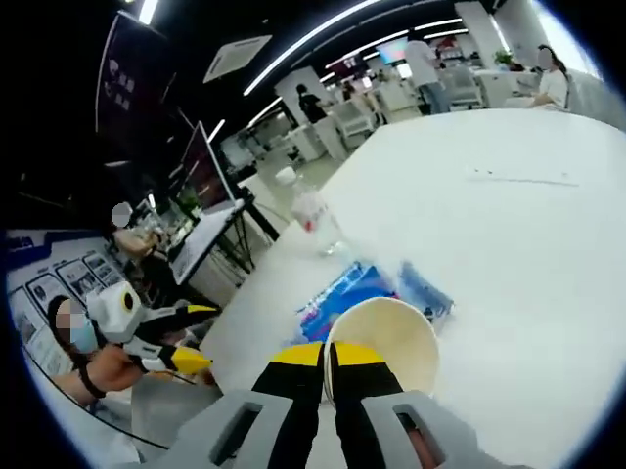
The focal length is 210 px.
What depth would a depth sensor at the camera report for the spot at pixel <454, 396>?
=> Looks like 0.13m.
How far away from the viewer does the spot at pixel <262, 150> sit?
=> 4.55m.
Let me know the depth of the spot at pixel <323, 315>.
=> About 0.26m.
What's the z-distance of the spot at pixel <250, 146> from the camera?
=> I'd estimate 4.47m.
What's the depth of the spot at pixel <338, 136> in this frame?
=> Close to 3.06m.
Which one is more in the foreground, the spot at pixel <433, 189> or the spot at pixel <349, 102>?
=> It looks like the spot at pixel <433, 189> is nearer.
